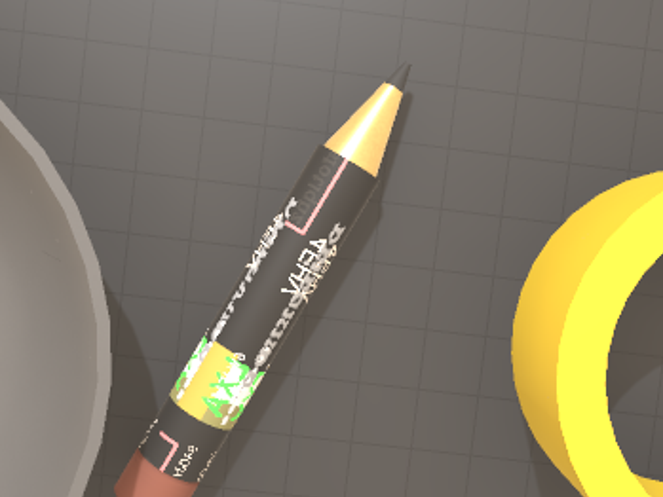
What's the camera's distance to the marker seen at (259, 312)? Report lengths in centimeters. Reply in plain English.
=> In this image, the depth of the marker seen at (259, 312) is roughly 22.3cm.
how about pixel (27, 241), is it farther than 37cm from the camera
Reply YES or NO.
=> NO
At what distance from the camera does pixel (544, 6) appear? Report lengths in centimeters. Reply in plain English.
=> Along the camera's viewing axis, pixel (544, 6) is 23.9cm out.
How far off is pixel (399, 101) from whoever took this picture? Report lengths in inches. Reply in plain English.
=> Seen from the camera, pixel (399, 101) lies at a depth of 9.0in.
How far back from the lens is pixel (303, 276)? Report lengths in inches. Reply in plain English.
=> From the lens, pixel (303, 276) is about 8.8in away.
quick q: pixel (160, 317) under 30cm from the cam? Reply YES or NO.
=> YES
